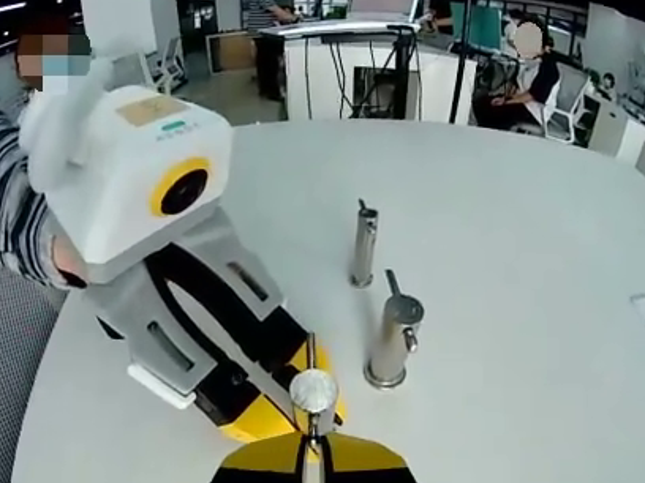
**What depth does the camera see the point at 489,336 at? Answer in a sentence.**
Measured from the camera, the point at 489,336 is 0.215 meters away.

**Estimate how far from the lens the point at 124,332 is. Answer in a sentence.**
The camera sees the point at 124,332 at a depth of 0.116 meters.

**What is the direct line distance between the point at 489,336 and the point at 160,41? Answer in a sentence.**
The point at 489,336 and the point at 160,41 are 4.291 meters apart.

